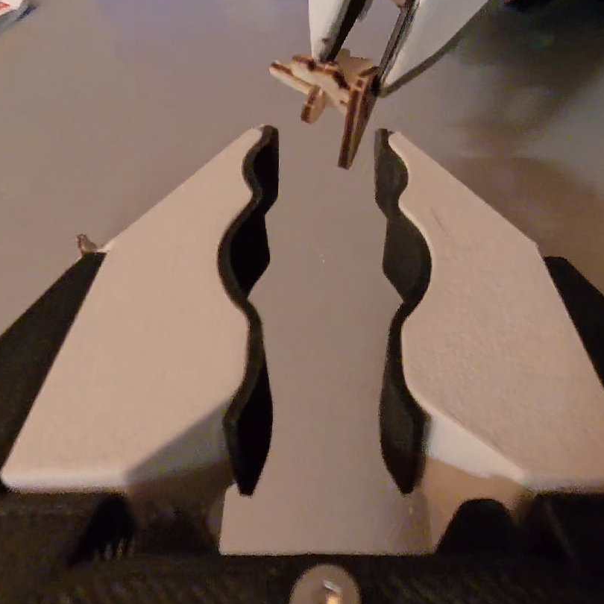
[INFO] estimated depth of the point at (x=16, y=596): 6.1cm
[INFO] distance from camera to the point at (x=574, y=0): 27.9cm
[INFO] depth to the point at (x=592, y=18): 26.9cm
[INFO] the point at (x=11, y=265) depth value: 29.0cm
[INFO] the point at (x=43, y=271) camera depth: 28.2cm
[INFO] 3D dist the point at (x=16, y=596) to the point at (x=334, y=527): 13.6cm
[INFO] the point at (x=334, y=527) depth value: 18.8cm
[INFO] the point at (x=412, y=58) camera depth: 13.9cm
